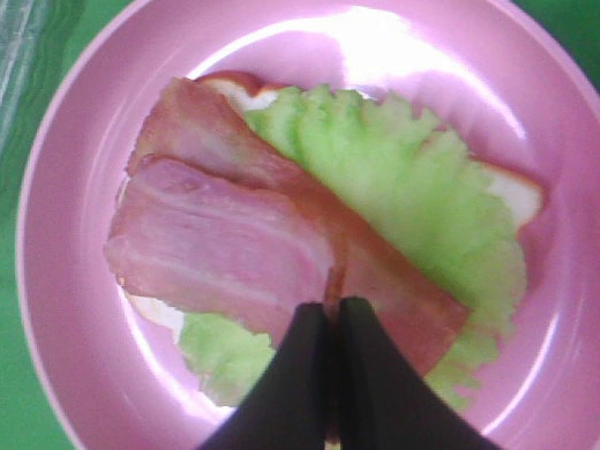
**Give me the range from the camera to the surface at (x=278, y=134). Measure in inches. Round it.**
about 7 inches

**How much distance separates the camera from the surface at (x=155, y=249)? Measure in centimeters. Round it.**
about 18 centimeters

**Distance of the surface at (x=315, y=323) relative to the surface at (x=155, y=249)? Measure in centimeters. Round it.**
about 9 centimeters

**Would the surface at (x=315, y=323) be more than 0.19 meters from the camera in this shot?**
no

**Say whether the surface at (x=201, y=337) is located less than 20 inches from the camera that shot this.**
yes

